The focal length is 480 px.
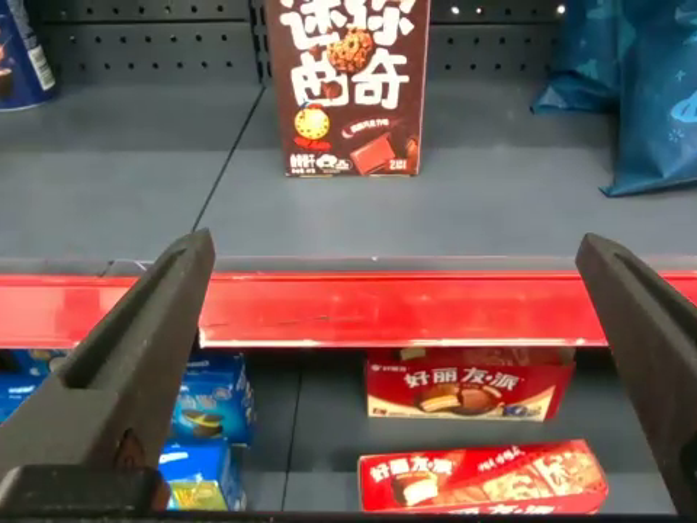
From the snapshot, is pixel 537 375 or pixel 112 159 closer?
pixel 112 159

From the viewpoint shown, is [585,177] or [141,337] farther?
[585,177]

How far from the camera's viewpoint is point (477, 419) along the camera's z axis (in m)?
0.648

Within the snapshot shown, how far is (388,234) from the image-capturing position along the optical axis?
27.1 cm

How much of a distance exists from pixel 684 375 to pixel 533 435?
61.6cm

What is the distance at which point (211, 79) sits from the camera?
19.13 inches

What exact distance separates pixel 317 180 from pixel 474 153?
0.125m

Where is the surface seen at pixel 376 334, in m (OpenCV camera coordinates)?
(0.015, 0.040, 0.255)

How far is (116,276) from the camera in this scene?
0.837 feet

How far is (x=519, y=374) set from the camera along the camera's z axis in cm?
59.0

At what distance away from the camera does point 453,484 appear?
0.473 m

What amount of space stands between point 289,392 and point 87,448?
66.0 cm

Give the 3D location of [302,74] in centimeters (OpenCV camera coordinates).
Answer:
(-2.7, -11.1, 28.0)

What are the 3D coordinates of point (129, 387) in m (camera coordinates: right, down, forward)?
(-0.036, 0.021, 0.078)

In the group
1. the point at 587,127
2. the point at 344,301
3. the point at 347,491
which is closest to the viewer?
the point at 344,301

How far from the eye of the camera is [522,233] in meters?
0.267

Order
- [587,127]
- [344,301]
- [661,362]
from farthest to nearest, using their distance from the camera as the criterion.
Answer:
[587,127], [344,301], [661,362]

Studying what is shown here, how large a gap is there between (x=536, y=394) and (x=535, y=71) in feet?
1.300

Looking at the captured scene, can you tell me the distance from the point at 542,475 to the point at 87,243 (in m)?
0.462

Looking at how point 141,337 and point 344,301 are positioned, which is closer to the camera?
point 141,337

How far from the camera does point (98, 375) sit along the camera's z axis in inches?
3.17

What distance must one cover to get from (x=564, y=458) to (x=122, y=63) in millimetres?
611

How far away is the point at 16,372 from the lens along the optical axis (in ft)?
2.021
